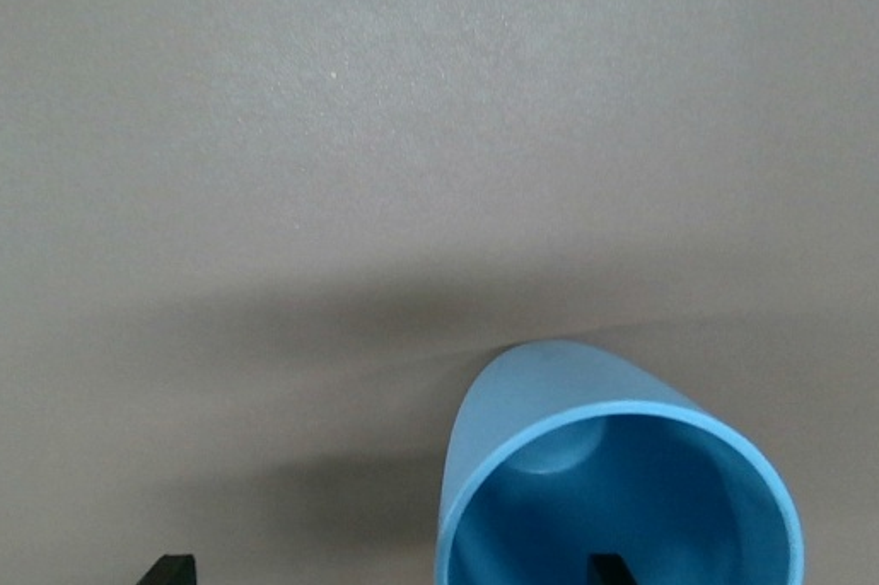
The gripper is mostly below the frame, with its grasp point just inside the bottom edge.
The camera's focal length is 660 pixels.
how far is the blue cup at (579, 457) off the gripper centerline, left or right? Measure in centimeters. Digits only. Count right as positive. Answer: +6.0
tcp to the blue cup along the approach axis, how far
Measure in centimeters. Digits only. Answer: 6.5
